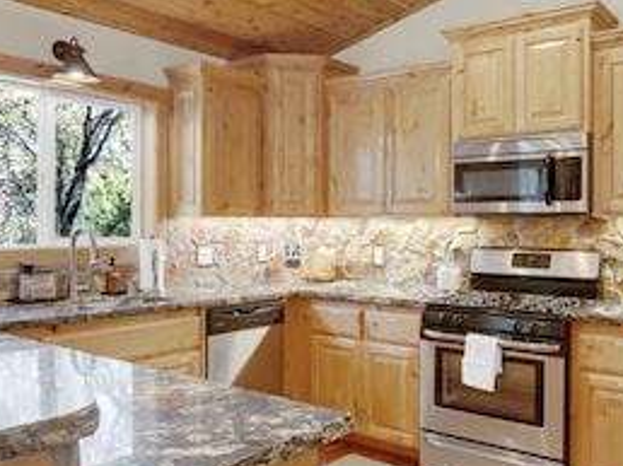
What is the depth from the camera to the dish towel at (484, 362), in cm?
321.7
